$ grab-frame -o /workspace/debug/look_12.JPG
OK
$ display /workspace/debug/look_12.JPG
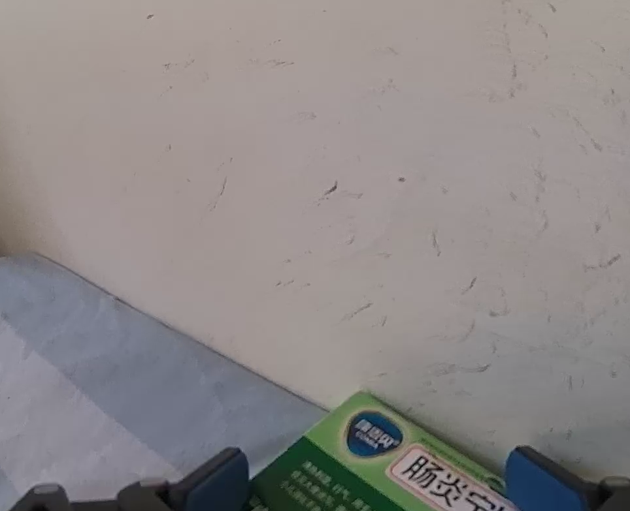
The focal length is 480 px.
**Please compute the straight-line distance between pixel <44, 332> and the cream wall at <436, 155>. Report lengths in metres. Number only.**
0.217

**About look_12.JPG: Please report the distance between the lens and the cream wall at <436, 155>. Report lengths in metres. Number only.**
0.118

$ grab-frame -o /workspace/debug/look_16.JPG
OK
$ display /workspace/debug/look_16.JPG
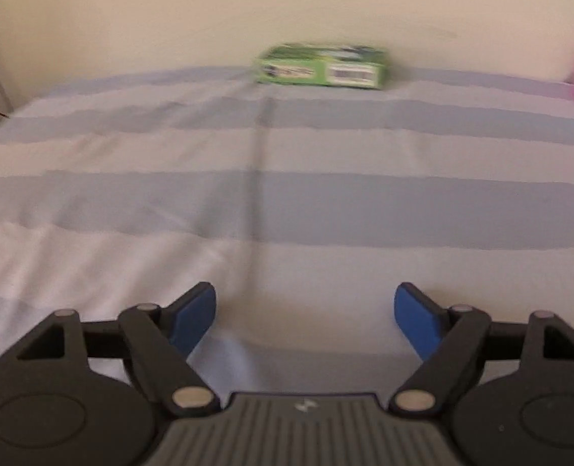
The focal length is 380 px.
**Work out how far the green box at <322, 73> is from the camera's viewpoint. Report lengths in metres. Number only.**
0.344

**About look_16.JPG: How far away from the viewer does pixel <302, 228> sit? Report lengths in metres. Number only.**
0.204

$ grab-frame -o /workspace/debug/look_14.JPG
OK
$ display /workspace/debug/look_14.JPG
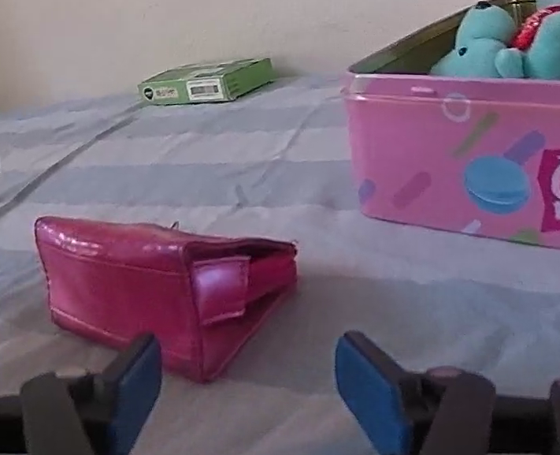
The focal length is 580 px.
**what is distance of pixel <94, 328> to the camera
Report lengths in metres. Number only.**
0.239

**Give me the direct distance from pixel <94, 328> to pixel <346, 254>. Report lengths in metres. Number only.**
0.116

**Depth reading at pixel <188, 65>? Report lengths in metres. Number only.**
0.662

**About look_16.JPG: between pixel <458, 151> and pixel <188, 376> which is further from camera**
pixel <458, 151>

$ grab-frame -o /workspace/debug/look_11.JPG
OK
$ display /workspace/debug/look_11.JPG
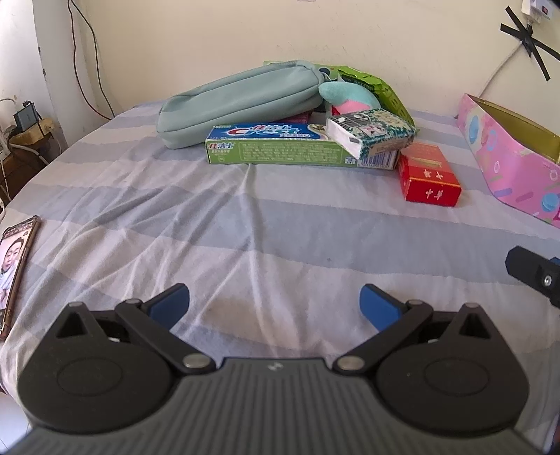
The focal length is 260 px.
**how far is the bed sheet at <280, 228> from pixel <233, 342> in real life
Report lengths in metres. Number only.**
0.095

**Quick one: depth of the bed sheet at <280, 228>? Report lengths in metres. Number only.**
0.202

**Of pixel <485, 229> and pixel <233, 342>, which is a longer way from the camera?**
pixel <485, 229>

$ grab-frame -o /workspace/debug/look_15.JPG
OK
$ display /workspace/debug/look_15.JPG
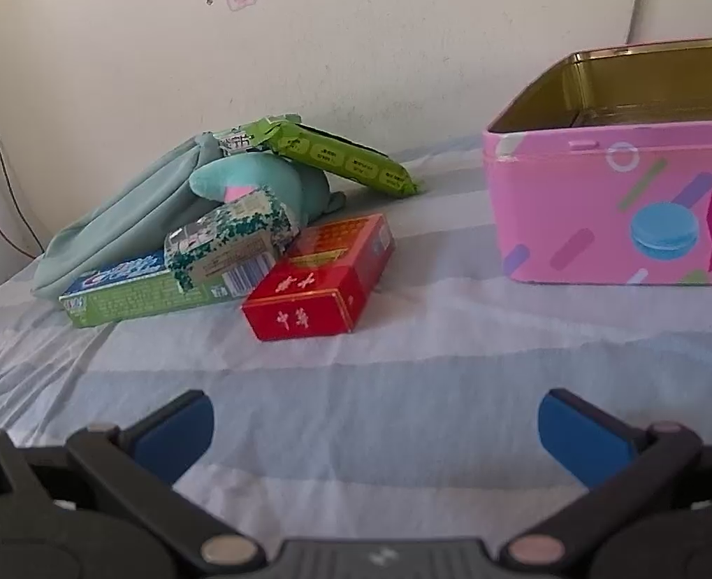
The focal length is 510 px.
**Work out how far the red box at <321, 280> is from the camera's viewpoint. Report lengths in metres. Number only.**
0.258

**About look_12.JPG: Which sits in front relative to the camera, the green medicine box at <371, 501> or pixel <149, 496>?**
pixel <149, 496>

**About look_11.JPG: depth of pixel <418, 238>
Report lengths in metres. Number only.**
0.186

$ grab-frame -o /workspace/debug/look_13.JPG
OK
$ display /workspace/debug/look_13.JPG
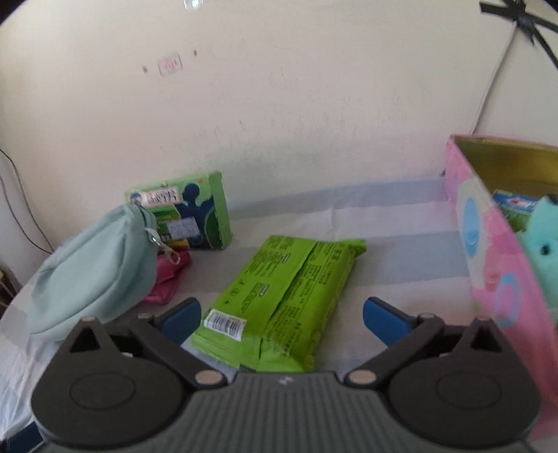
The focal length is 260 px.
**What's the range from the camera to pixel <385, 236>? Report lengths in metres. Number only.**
0.225

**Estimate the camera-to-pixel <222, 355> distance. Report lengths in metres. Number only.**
0.149

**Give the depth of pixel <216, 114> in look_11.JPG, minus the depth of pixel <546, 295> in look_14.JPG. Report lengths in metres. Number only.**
0.082

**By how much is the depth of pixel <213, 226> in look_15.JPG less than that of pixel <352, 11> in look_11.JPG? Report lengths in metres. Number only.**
0.052

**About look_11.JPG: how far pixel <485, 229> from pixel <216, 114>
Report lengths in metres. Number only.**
0.317

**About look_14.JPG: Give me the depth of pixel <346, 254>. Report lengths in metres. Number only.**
0.265

